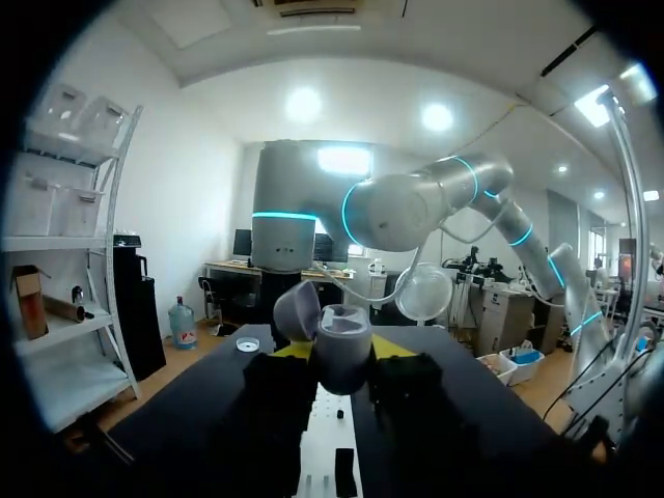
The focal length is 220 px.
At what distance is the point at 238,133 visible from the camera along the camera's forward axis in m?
2.400

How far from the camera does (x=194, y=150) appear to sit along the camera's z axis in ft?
5.634

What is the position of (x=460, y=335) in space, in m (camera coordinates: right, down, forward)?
(1.280, 0.886, 1.998)

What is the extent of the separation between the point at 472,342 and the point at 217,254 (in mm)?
3050

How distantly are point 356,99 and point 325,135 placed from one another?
0.887 meters

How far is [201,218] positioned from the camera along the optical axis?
205.3 centimetres

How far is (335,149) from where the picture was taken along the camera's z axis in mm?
2750

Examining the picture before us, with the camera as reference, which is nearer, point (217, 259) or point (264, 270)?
point (264, 270)

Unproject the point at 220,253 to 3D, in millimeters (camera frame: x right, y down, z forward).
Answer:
(-1544, -2, 2480)

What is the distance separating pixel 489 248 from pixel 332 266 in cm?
205.8

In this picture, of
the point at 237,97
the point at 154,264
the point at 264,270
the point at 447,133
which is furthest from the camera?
the point at 447,133

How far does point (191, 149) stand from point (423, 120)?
2.498 metres

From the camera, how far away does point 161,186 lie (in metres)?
1.376

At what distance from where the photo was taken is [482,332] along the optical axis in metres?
1.614

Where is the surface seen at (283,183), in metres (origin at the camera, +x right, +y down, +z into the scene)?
(-0.076, -0.092, 0.267)

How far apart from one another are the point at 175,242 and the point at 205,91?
1.553 metres

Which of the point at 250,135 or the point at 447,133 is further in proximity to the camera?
the point at 250,135

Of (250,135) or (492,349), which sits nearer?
(492,349)

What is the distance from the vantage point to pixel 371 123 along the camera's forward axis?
2.207m

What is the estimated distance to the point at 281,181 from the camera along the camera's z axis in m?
0.267

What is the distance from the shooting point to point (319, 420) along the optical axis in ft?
0.848

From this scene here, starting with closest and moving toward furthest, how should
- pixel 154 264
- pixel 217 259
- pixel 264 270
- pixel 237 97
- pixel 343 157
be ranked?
pixel 264 270 → pixel 154 264 → pixel 237 97 → pixel 217 259 → pixel 343 157

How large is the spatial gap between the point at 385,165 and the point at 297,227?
9.353 feet
